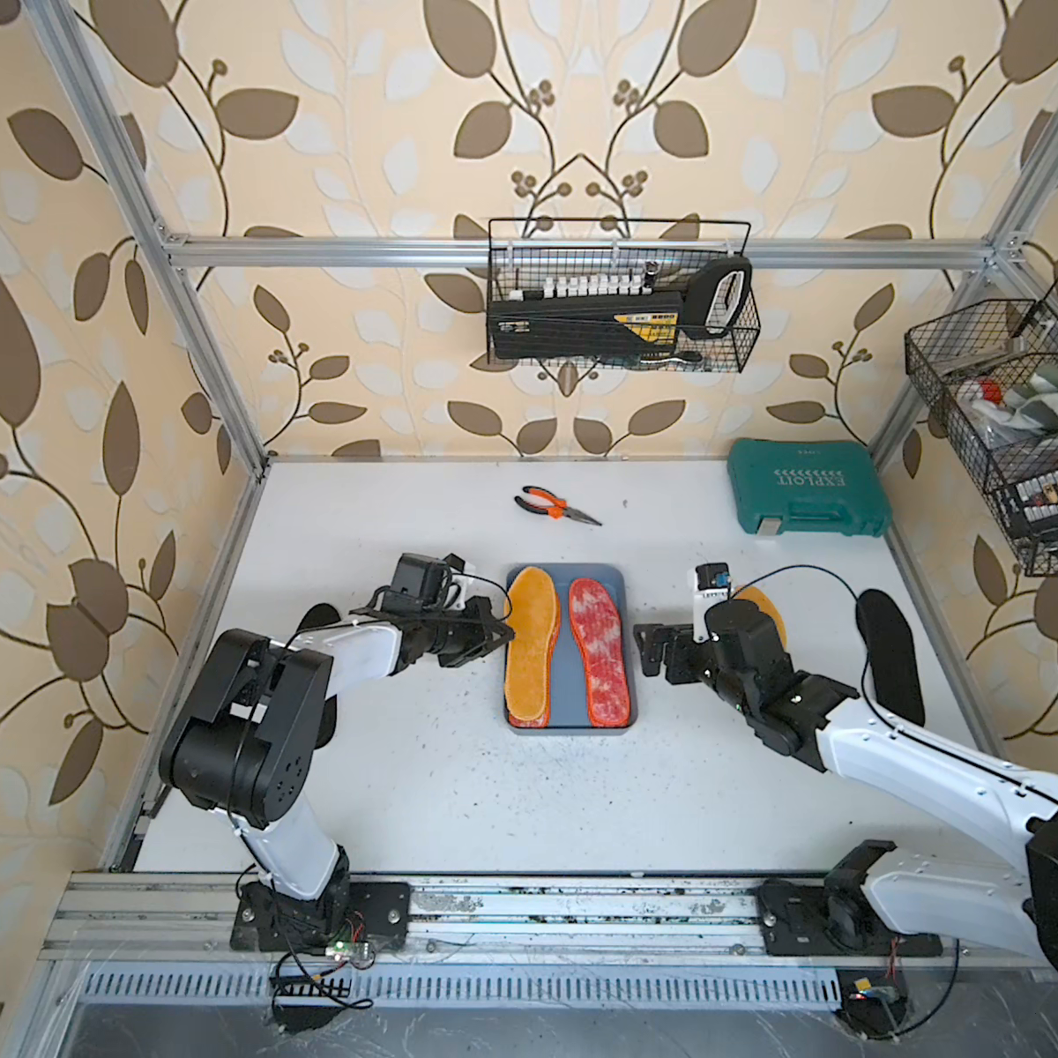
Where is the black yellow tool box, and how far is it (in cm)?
(524, 324), 84.0 cm
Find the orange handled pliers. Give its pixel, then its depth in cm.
(555, 508), 114.4 cm
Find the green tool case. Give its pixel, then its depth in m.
(778, 485), 1.134 m
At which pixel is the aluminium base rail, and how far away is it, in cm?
(85, 916), 77.1 cm
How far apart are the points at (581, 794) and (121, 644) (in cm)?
65.2
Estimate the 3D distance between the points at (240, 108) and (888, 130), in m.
0.820
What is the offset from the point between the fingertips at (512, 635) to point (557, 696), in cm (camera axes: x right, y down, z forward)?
6.5, 9.1, 1.0
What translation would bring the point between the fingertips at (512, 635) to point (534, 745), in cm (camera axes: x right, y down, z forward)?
3.1, 14.2, -5.2
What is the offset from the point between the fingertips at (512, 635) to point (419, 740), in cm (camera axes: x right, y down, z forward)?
-12.9, 13.8, -4.0
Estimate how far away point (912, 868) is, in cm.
61.0
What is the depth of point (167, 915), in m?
0.772
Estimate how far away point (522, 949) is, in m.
0.738
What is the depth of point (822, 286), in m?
0.985
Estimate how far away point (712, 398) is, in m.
1.159
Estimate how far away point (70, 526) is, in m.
0.788
